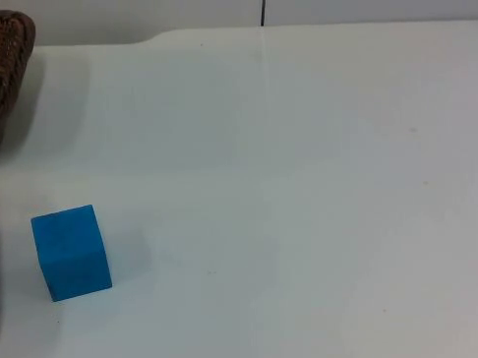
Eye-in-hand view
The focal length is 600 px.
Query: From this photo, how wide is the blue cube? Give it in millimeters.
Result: The blue cube is approximately 48 mm in width.
